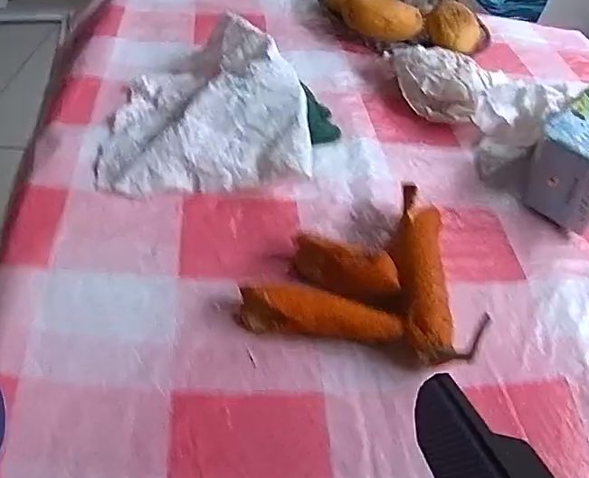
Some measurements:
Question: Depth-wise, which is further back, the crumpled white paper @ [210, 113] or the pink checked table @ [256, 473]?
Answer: It's the crumpled white paper.

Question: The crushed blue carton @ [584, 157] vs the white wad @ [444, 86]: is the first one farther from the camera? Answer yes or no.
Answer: No

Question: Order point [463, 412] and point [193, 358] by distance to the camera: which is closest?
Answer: I'd say point [463, 412].

